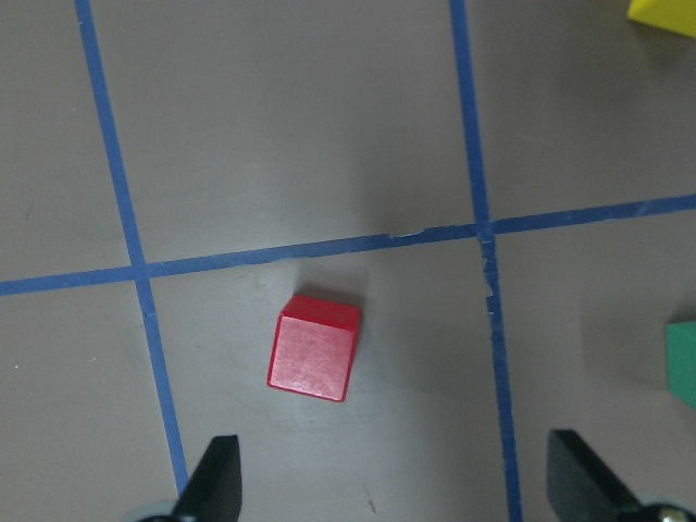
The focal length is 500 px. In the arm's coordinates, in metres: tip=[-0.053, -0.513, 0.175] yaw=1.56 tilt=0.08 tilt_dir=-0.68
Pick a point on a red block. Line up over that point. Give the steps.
Red block: pixel (315, 342)
Going straight down, the gripper lands at: (382, 304)
Offset right in the picture: about -0.039 m
Offset up in the picture: about -0.009 m
Picture right, in the arm's axes = (cos(yaw), sin(yaw)) = (cos(1.56), sin(1.56)) = (0.011, 1.000)
Picture up, in the arm's axes = (-sin(yaw), cos(yaw)) = (-1.000, 0.011)
Move = offset right * picture right + offset up * picture up = -0.039 * (0.011, 1.000) + (-0.009) * (-1.000, 0.011) = (0.009, -0.039) m
New position = tip + move = (-0.053, -0.513) + (0.009, -0.039) = (-0.044, -0.552) m
Distance to move = sqrt(0.009^2 + (-0.039)^2) = 0.040 m
Already lined up (within 0.02 m)? 0.040 >= 0.02, so no
